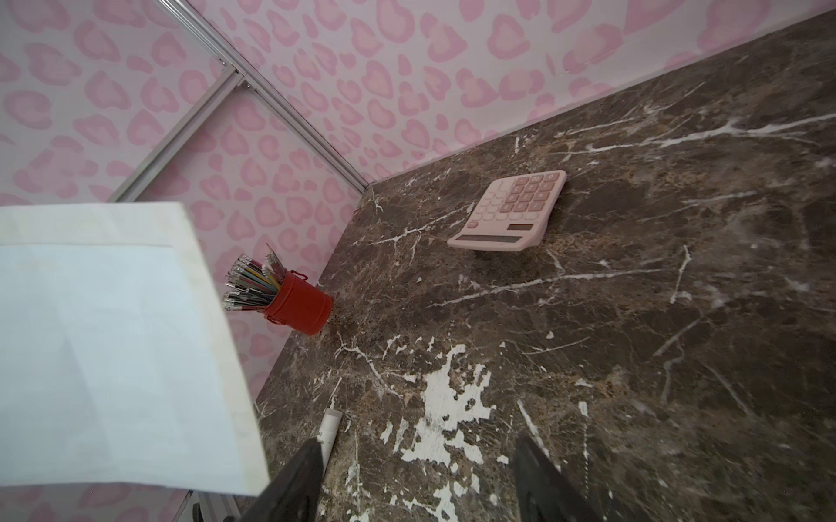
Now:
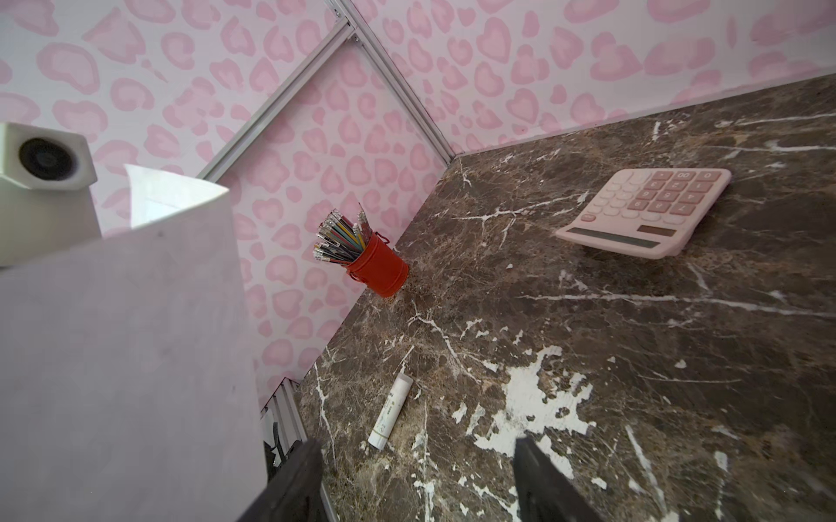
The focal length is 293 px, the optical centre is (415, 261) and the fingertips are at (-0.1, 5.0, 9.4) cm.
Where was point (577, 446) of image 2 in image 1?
[483, 432]
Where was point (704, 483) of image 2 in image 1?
[574, 432]
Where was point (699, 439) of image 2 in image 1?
[567, 395]
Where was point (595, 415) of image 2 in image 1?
[495, 398]
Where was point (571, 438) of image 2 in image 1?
[478, 426]
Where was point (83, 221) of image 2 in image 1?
out of view
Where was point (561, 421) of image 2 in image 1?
[470, 413]
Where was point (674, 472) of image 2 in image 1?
[554, 429]
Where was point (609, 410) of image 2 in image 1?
[504, 391]
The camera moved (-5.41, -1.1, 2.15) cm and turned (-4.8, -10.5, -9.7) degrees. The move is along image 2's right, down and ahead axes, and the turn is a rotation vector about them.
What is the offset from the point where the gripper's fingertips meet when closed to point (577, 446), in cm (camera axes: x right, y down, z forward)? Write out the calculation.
In image 1: (483, 432)
Lens distortion: small
Corrected for the turn = (483, 432) rotated by (4.8, 10.5, 9.7) degrees = (509, 422)
Parallax in x = 509 - 577 = -68 px
Pixels from centre = 509 - 415 = 94 px
Depth = (focal length * move right - pixels from centre * move ahead) / parallax = (293 * (-5.41) - 94 * 2.15) / (-68) = (-1585.13 - 202.1) / (-68) = -1787.23 / (-68) = 26.3 cm
Right of the camera: about 14.5 cm
Down from the camera: about 15.6 cm
From the fingertips = (right, down, depth) - fingertips = (14.5, 15.6, 26.3) - (-0.1, 5.0, 9.4) = (14.6, 10.6, 16.9) cm
Between the fingers? no
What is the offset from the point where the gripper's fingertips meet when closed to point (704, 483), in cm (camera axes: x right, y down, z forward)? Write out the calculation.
In image 1: (574, 432)
Lens distortion: small
Corrected for the turn = (574, 432) rotated by (4.8, 10.5, 9.7) degrees = (608, 448)
Parallax in x = 608 - 704 = -96 px
Pixels from centre = 608 - 415 = 193 px
Depth = (focal length * move right - pixels from centre * move ahead) / parallax = (293 * (-5.41) - 193 * 2.15) / (-96) = (-1585.13 - 414.95) / (-96) = -2000.08 / (-96) = 20.8 cm
Right of the camera: about 20.6 cm
Down from the camera: about 14.8 cm
From the fingertips = (right, down, depth) - fingertips = (20.6, 14.8, 20.8) - (-0.1, 5.0, 9.4) = (20.7, 9.8, 11.4) cm
Between the fingers? no
